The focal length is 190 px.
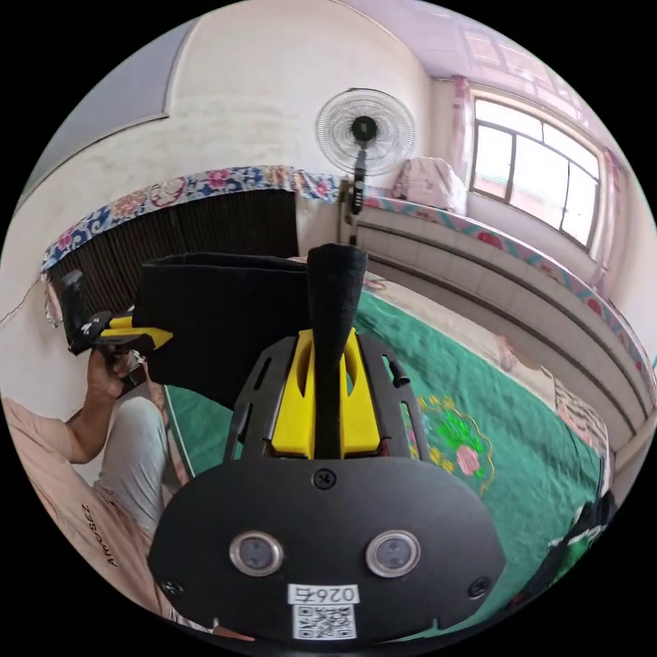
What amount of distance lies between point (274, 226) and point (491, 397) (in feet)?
5.46

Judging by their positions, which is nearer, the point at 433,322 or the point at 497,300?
the point at 433,322

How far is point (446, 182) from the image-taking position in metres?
1.89

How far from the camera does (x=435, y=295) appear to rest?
1.57 metres

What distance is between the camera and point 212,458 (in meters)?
0.39

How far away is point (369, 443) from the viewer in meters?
0.06

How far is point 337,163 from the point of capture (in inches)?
41.26

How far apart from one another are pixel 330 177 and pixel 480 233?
1342mm

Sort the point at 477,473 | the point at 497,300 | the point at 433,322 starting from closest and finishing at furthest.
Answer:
the point at 477,473 < the point at 433,322 < the point at 497,300

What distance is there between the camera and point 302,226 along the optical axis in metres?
1.54

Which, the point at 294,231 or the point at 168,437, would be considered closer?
the point at 168,437

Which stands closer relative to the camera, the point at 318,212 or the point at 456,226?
the point at 456,226

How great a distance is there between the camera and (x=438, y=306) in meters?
1.00

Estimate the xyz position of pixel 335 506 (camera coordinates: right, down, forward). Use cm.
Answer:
(0.2, 4.5, 3.8)

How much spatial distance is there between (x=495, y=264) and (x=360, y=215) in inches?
51.87

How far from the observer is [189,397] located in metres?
0.52

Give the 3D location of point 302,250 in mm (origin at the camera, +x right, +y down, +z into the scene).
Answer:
(-253, -790, 1687)

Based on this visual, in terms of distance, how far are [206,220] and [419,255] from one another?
1.70 m

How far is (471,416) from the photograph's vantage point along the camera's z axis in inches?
19.84

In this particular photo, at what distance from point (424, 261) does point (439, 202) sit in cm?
133.4

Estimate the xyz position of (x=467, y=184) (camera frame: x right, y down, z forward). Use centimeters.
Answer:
(248.9, -270.8, 228.2)

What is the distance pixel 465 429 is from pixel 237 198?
65.58 inches

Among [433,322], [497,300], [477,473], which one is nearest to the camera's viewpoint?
[477,473]
